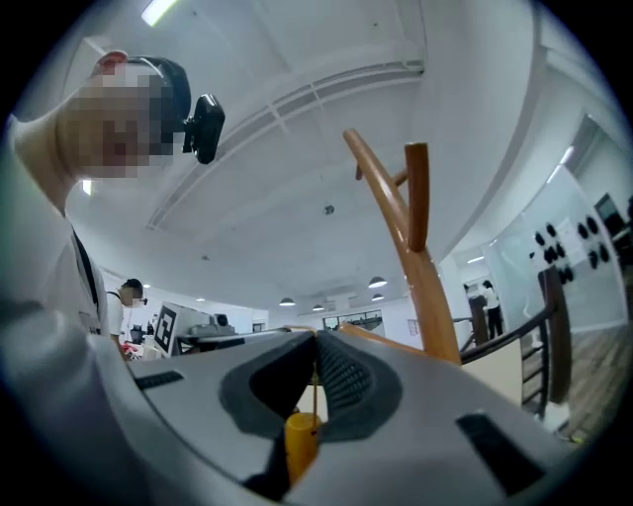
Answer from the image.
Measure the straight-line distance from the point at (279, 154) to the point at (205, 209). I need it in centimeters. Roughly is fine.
roughly 203 cm
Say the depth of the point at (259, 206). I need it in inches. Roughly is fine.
About 114 in.
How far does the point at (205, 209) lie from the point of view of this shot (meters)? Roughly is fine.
2.70 m, roughly.
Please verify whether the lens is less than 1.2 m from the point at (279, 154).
No.
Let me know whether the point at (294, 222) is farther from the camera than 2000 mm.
Yes.
